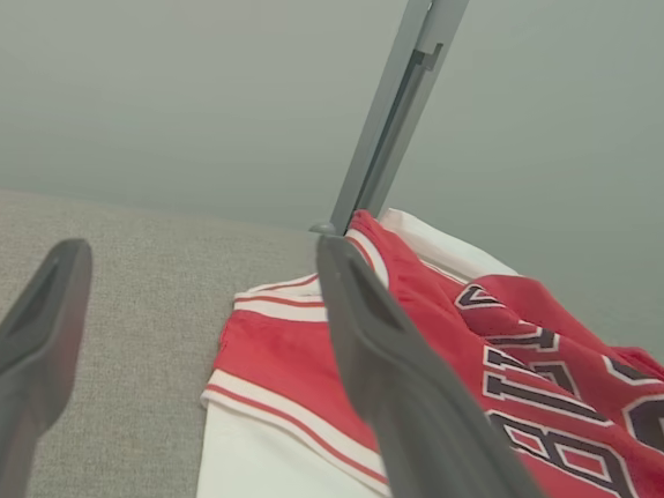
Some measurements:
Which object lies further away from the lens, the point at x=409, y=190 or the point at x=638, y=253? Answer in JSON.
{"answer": "point at x=638, y=253"}
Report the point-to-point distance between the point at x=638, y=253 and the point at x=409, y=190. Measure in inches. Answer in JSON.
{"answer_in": 15.9}
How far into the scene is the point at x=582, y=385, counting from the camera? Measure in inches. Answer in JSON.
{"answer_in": 13.4}
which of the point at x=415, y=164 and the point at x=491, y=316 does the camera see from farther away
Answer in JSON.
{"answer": "point at x=415, y=164"}
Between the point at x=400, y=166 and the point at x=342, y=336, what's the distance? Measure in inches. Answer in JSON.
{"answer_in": 27.0}
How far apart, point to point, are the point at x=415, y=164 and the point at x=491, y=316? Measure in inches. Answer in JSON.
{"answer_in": 17.2}
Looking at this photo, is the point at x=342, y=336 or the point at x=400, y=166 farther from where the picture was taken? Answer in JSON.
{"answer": "point at x=400, y=166"}
